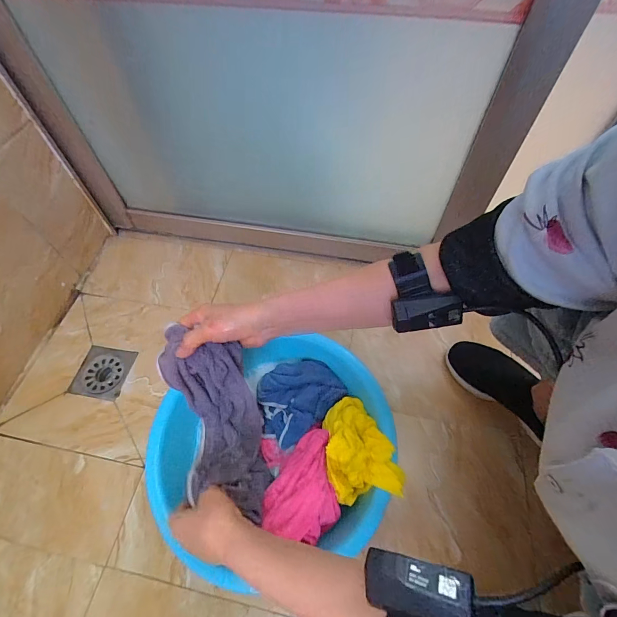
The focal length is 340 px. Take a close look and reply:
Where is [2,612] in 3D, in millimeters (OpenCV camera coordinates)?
(-412, 409, 464)

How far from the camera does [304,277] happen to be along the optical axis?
0.76 metres

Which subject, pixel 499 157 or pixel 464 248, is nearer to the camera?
pixel 464 248

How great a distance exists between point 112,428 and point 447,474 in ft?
1.86

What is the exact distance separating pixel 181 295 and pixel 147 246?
0.566 ft

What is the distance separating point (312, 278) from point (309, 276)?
0.01m

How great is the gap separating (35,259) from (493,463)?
888 mm

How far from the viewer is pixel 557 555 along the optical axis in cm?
47.4

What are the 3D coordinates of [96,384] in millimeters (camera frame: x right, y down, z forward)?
(-401, 144, 652)

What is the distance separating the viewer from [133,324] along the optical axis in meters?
0.71

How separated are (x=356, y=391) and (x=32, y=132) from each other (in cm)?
71.1

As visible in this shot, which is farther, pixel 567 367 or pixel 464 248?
pixel 464 248

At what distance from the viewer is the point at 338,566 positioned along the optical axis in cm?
28.8

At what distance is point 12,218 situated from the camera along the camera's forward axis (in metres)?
0.60

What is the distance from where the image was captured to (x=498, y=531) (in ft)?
1.64

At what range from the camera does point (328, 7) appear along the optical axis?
40.7cm

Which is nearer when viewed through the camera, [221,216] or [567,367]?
[567,367]

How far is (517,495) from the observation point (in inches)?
20.75

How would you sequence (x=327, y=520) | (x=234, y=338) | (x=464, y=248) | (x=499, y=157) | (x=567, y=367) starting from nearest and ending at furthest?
(x=567, y=367) < (x=464, y=248) < (x=234, y=338) < (x=327, y=520) < (x=499, y=157)

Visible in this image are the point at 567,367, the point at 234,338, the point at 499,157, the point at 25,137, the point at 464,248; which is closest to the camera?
the point at 567,367

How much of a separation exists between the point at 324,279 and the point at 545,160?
0.43m

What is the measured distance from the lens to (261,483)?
1.620 feet

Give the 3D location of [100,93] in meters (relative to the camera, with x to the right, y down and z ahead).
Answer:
(-0.331, -0.341, 0.547)
